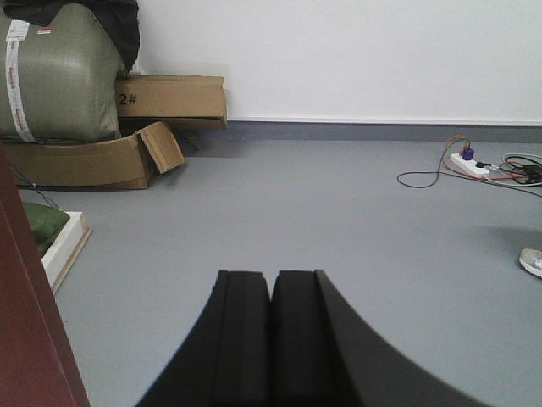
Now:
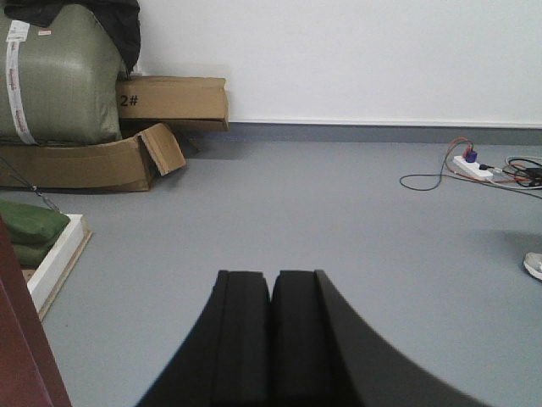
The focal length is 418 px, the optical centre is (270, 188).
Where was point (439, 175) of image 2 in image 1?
[436, 173]
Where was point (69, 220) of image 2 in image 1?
[68, 217]
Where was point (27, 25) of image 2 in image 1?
[27, 24]
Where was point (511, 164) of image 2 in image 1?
[507, 161]
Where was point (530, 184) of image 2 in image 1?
[526, 181]
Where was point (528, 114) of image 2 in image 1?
[524, 112]
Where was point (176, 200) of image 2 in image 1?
[175, 198]
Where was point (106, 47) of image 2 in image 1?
[105, 45]
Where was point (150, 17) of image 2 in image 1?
[149, 16]
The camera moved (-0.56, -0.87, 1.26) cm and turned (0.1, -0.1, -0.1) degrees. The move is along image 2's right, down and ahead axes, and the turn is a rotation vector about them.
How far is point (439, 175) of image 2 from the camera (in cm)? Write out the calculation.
Same point in image 1: (436, 173)
Lens distortion: small
With the camera's turn undone = (436, 173) rotated by (-0.1, 0.1, 0.1) degrees = (437, 174)
Parallax in x = 437 - 439 = -2 px, too small to triangulate
Estimated depth ~ 206.5 cm
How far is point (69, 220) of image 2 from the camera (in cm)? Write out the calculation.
Same point in image 1: (68, 217)
Lens distortion: small
With the camera's turn undone = (68, 217) rotated by (-0.1, 0.1, 0.1) degrees = (69, 217)
Parallax in y = 217 - 220 = -3 px, too small to triangulate
Estimated depth ~ 151.2 cm
